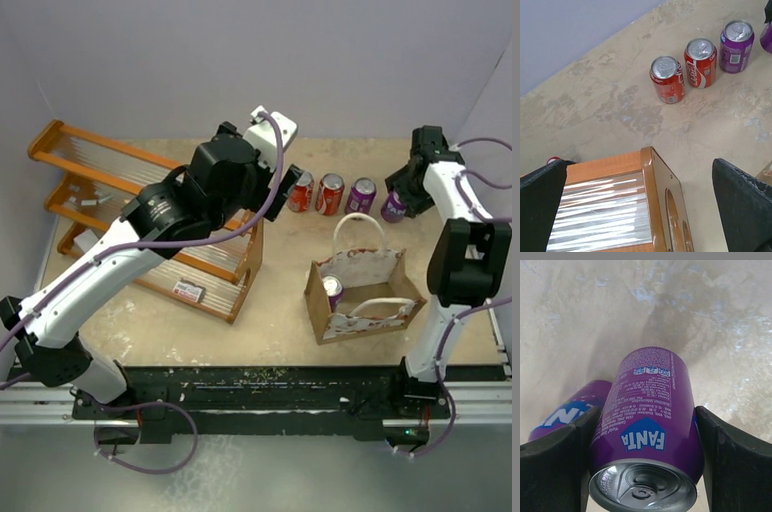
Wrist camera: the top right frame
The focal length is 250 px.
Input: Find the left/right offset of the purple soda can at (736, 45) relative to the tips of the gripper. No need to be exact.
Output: Around 7 inches to the right.
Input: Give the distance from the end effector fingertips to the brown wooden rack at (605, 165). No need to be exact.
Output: approx 4 inches
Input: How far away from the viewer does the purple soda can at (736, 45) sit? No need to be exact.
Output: It's 19 inches away.
